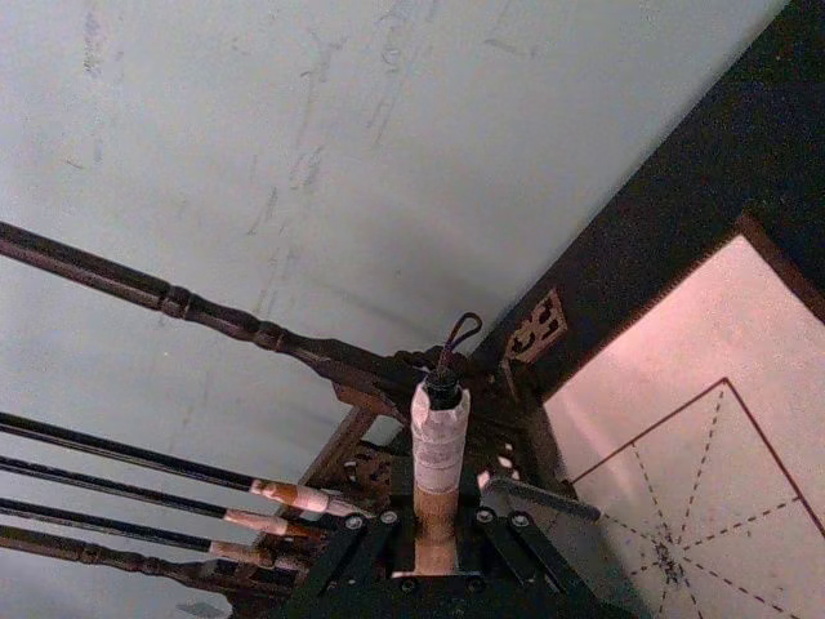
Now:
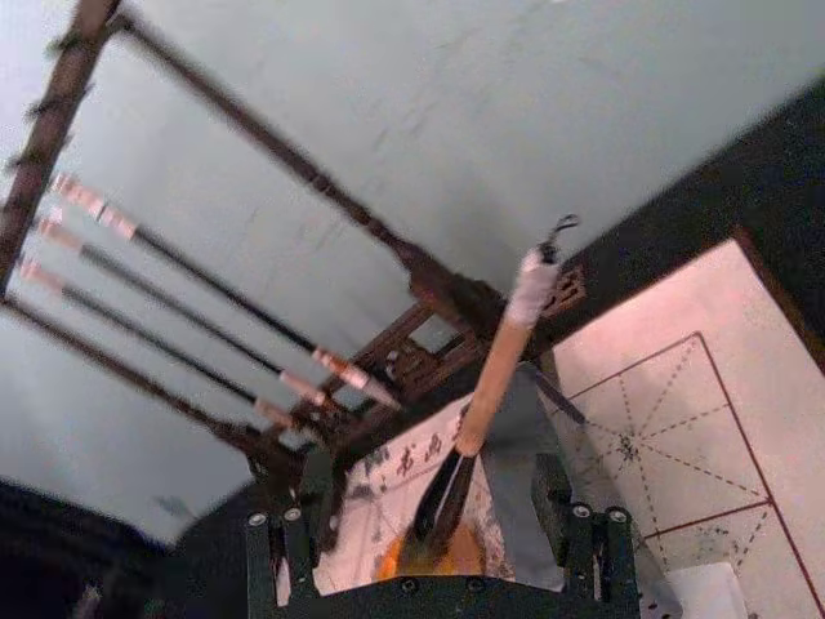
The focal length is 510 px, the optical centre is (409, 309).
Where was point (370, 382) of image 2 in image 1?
[332, 501]
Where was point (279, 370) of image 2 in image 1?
[221, 512]
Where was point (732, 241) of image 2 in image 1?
[741, 240]
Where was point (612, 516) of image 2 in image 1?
on the gripper
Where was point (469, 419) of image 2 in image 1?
hidden
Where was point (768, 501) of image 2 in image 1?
out of view
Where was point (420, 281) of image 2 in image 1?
[346, 386]
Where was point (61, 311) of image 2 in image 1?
out of view
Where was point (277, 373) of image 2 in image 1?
[221, 515]
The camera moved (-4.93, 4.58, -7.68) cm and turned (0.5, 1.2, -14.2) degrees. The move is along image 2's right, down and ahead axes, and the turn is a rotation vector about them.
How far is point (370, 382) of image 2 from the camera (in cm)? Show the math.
Match in image 1: (332, 501)
Lens distortion: small
Corrected for the turn = (332, 501) rotated by (-0.5, -1.2, 14.2) degrees = (275, 481)
Parallax in y = 481 - 382 = 99 px
Pixels from centre = 481 - 309 = 172 px
Depth = (focal length * move down - pixels from centre * move ahead) / parallax = (510 * 4.58 - 172 * (-7.68)) / 99 = (2335.8 - (-1320.96)) / 99 = 3656.76 / 99 = 36.9 cm
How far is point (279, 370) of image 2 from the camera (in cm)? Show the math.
Match in image 1: (221, 512)
Lens distortion: small
Corrected for the turn = (221, 512) rotated by (-0.5, -1.2, 14.2) degrees = (163, 465)
Parallax in x = 163 - 279 = -116 px
Pixels from centre = 163 - 409 = -246 px
Depth = (focal length * move right - pixels from centre * move ahead) / parallax = (510 * (-4.93) - (-246) * (-7.68)) / (-116) = (-2514.3 - 1889.28) / (-116) = -4403.58 / (-116) = 38.0 cm
